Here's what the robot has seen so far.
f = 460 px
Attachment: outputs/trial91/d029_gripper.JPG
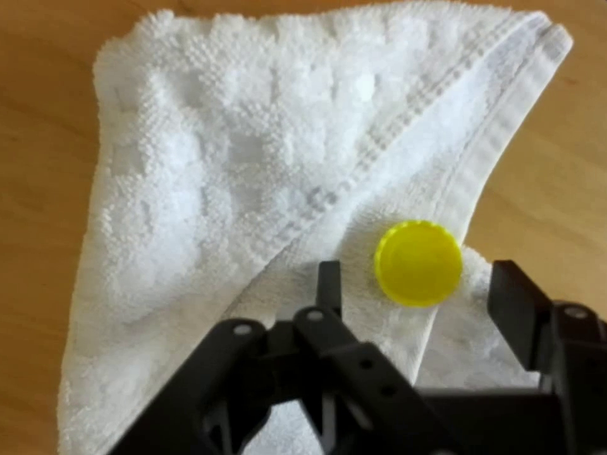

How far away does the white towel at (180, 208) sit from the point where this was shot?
5.4 inches

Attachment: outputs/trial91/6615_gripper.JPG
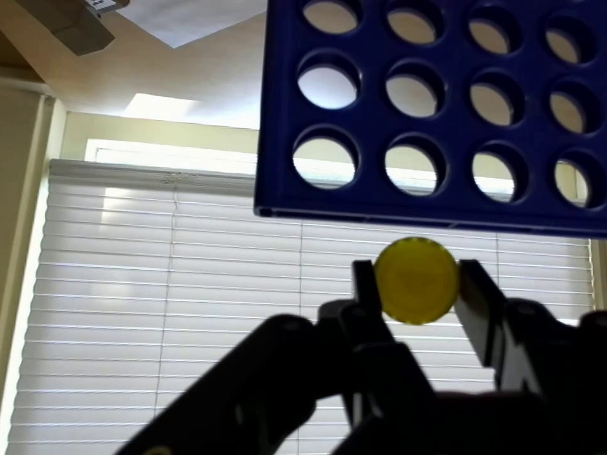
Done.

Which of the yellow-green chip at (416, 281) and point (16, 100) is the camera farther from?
point (16, 100)

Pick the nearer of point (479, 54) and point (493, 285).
point (493, 285)

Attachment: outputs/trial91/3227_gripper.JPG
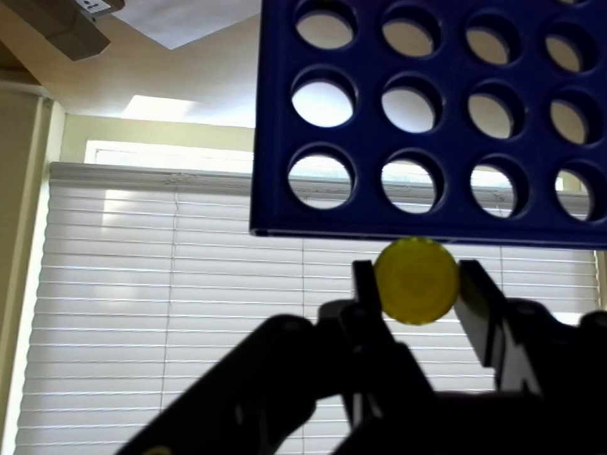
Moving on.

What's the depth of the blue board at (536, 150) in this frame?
6.9 inches

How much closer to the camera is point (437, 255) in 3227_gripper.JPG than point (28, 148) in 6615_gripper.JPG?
21.0 inches

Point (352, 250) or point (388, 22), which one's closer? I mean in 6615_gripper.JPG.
point (388, 22)

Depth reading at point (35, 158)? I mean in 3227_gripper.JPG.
27.2 inches

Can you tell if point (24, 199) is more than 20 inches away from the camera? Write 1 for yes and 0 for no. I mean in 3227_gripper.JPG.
1

